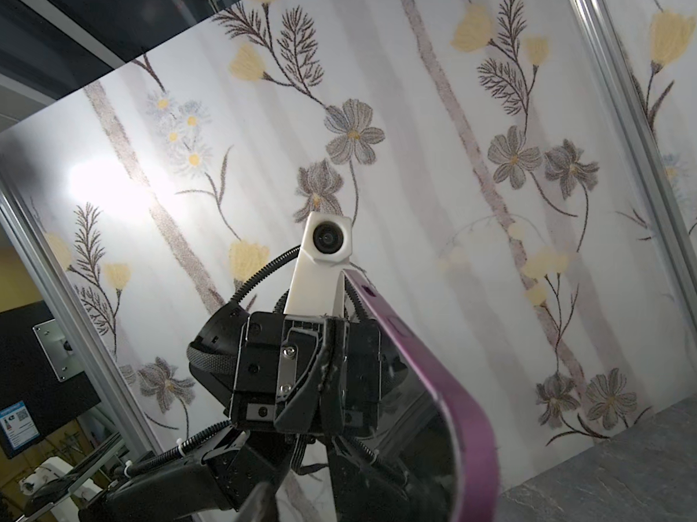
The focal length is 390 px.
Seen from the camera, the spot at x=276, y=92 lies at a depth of 70.0 cm.
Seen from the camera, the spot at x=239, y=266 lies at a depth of 71.8 cm.
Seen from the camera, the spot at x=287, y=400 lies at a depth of 22.8 cm.
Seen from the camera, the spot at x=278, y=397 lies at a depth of 23.7 cm.
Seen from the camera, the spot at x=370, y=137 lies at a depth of 71.1 cm.
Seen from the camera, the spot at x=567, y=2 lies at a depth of 69.7 cm.
